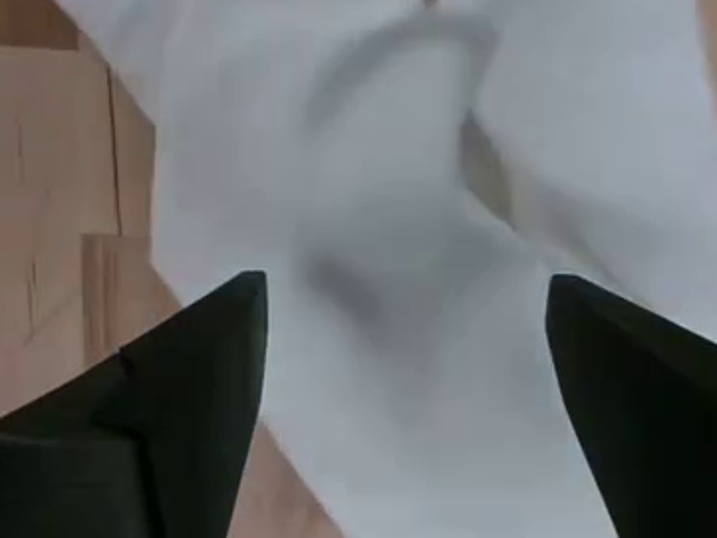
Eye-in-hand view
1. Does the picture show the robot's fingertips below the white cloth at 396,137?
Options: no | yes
yes
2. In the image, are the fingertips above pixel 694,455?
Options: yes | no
yes
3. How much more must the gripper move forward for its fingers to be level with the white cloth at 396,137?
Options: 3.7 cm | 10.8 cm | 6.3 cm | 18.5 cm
3.7 cm
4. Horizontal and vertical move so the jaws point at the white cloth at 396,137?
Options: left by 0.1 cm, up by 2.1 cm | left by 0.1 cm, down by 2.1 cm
left by 0.1 cm, up by 2.1 cm
